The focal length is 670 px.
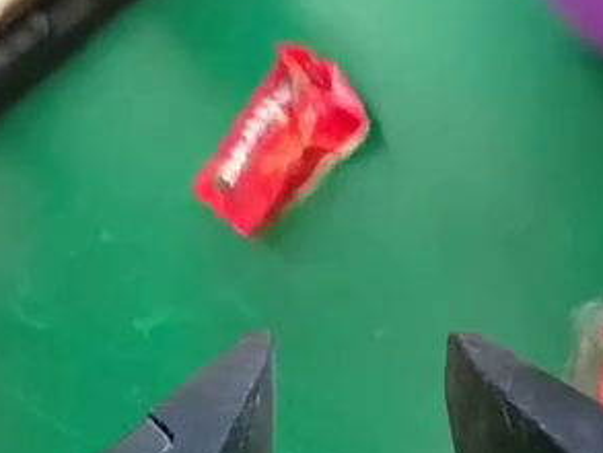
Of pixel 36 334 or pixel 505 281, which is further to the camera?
pixel 36 334

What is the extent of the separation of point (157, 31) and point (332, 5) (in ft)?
0.385

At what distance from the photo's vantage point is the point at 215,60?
34.2 centimetres

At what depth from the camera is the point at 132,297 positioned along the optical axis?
1.027 ft

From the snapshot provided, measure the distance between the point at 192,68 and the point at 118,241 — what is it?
0.097 meters

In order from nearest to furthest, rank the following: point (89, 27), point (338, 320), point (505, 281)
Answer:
point (505, 281), point (338, 320), point (89, 27)

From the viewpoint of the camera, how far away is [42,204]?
38.2 cm

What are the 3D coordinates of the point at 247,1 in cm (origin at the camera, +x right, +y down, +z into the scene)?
(-2.7, -11.4, 34.4)

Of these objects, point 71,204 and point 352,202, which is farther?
point 71,204

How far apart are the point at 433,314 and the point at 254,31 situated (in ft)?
0.583

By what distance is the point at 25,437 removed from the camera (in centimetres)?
32.0

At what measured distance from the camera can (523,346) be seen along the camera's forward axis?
206mm

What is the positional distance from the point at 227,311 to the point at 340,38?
129 millimetres

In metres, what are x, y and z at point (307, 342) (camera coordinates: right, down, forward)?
(0.002, 0.044, 0.251)

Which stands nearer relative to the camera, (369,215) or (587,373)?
(587,373)

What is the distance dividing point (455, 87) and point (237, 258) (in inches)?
4.42

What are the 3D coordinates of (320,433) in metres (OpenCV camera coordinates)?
(0.007, 0.073, 0.234)

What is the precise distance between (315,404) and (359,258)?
0.056 m

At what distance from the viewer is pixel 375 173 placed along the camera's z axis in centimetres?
26.2

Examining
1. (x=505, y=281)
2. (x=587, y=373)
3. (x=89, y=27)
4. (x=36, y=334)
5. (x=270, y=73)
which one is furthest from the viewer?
(x=89, y=27)

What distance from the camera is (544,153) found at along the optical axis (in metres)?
0.226

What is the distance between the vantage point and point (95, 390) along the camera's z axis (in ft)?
1.000

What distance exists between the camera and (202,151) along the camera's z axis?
323mm
